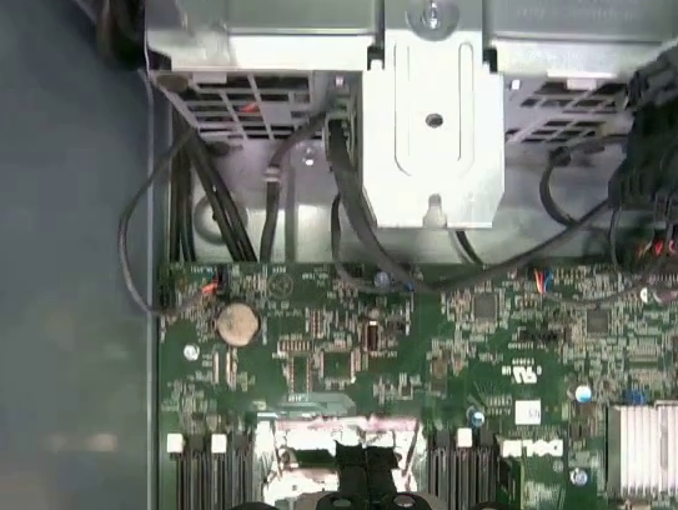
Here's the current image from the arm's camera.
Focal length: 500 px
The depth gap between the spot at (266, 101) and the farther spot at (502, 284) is 4.9 cm.
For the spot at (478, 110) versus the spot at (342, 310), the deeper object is the spot at (342, 310).
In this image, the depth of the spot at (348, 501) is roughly 11.2 cm.
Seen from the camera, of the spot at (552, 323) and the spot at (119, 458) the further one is the spot at (552, 323).
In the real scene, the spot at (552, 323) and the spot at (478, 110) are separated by 13.1 cm, point to point.
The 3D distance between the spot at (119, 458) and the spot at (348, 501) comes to 13.1 cm.
